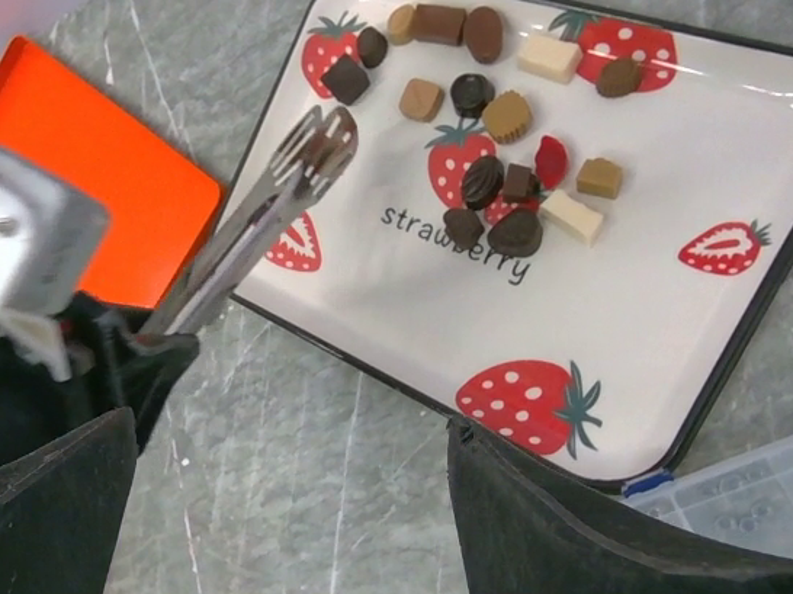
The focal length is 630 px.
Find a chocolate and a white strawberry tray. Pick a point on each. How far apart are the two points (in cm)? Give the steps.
Chocolate: pixel (472, 90), depth ≈ 41.7 cm
White strawberry tray: pixel (574, 342), depth ≈ 38.9 cm
Difference across the image ≈ 17.6 cm
Depth difference = 41.7 - 38.9 = 2.8 cm
Total distance = sqrt(difference across the image^2 + depth difference^2) = sqrt(17.6^2 + 2.8^2) = 17.8 cm
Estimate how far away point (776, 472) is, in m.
0.319
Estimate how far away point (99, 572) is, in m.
0.126
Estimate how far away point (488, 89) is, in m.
0.416
